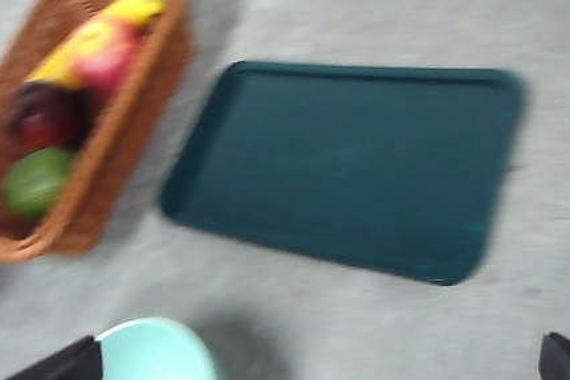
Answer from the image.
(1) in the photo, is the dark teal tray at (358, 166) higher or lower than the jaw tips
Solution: higher
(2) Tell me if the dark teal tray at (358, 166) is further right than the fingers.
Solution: yes
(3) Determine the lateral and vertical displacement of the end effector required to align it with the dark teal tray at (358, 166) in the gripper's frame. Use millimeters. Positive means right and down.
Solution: (27, 55)
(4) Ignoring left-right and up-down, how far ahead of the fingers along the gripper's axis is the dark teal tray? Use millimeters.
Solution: 311
